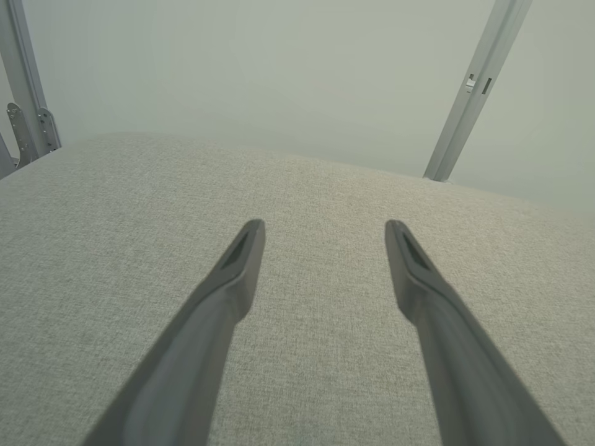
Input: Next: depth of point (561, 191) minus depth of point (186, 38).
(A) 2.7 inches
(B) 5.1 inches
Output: B
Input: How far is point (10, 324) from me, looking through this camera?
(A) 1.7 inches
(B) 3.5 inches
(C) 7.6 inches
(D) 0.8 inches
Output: C
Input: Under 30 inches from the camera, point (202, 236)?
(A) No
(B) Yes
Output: B
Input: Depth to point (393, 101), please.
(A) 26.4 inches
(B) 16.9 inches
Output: A
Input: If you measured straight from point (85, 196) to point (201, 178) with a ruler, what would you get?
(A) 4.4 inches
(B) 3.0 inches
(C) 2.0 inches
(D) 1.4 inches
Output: A
